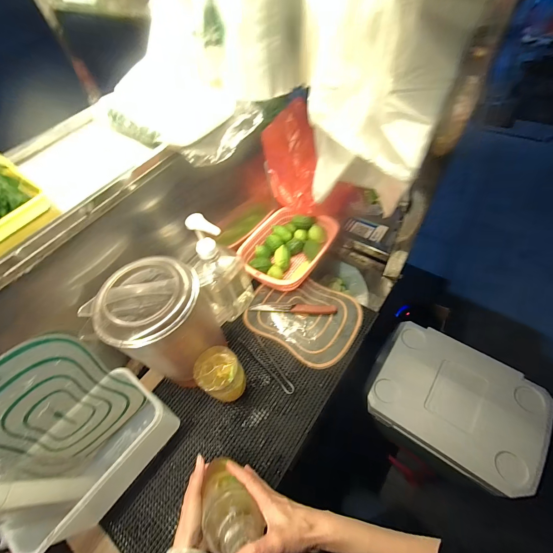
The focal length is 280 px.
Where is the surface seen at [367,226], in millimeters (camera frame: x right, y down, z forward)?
(281, -152, 857)

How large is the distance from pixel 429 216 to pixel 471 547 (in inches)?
78.28

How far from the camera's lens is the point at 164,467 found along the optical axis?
540mm

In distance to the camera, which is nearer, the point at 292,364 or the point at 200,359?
the point at 200,359

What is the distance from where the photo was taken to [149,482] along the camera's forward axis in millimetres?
527

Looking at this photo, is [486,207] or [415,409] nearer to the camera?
[415,409]

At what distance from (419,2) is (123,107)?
0.62m

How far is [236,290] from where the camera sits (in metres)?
0.69

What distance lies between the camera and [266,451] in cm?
54.6

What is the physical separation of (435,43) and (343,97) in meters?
0.16

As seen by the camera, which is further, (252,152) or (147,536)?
(252,152)

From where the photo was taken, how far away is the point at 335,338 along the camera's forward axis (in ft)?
2.18

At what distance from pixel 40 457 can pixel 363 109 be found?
795 mm

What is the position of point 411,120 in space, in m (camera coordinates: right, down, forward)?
(0.194, -0.223, 0.406)

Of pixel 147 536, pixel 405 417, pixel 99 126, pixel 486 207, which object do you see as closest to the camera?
pixel 147 536

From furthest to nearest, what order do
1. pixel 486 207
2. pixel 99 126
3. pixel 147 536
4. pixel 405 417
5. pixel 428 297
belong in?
pixel 486 207
pixel 428 297
pixel 405 417
pixel 99 126
pixel 147 536

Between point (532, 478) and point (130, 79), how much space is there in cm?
131.8

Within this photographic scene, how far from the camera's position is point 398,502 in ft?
3.64

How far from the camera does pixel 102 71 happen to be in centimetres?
106.0

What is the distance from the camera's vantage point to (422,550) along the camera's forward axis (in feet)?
1.01

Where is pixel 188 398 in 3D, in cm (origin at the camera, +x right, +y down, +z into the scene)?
(-19.7, 27.5, 61.3)

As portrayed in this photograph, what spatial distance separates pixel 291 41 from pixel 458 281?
220.5 centimetres

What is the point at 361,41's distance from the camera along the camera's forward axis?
16.51 inches
